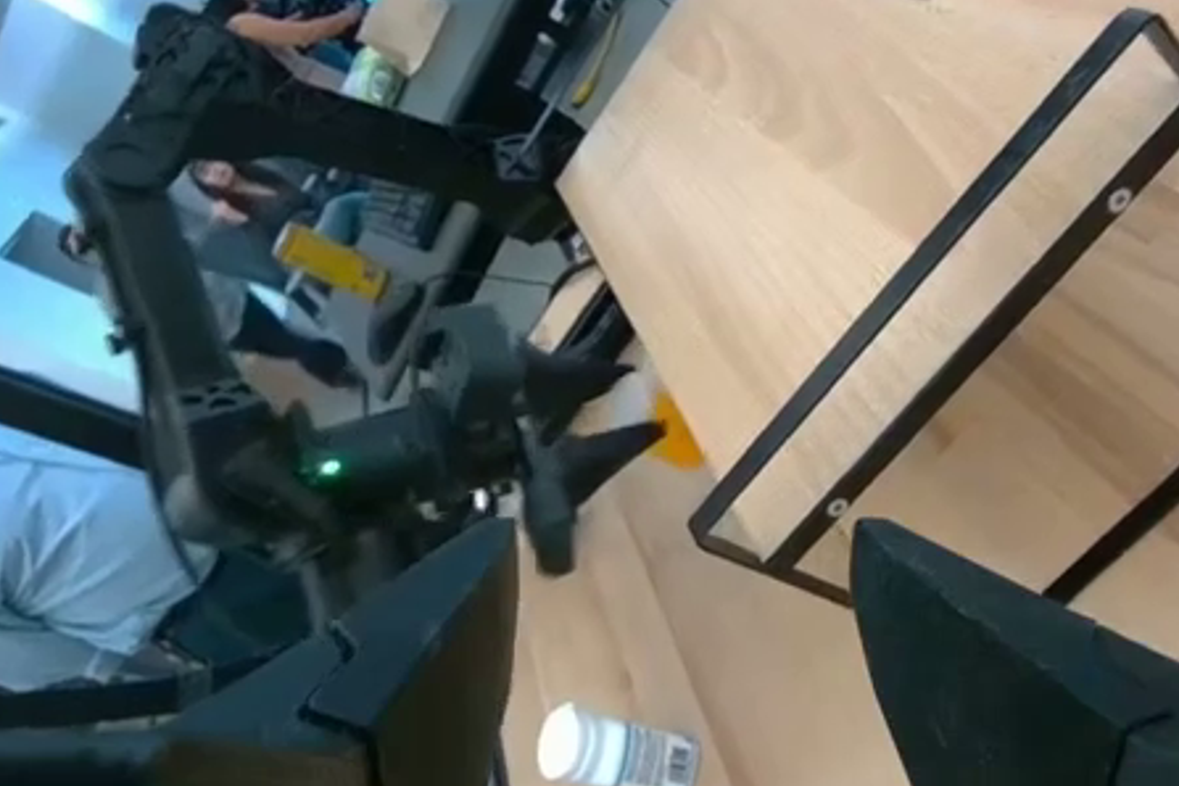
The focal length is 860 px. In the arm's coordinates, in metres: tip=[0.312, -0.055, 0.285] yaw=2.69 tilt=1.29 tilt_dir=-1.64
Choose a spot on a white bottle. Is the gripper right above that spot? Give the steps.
White bottle: at (600, 753)
Where the gripper would land: right of the picture
Error right in the picture: about -0.309 m
Error up in the picture: about 0.116 m
Picture right, in the arm's axes = (cos(yaw), sin(yaw)) = (cos(2.69), sin(2.69)) = (-0.900, 0.436)
Picture up, in the arm's axes = (-sin(yaw), cos(yaw)) = (-0.436, -0.900)
Move = error right * picture right + error up * picture up = -0.309 * (-0.900, 0.436) + 0.116 * (-0.436, -0.900) = (0.228, -0.239) m
Target = tip + move = (0.312, -0.055) + (0.228, -0.239) = (0.540, -0.294) m
Distance to move = sqrt(0.228^2 + (-0.239)^2) = 0.330 m
Lined up (within 0.02 m)? 0.330 >= 0.02, so no
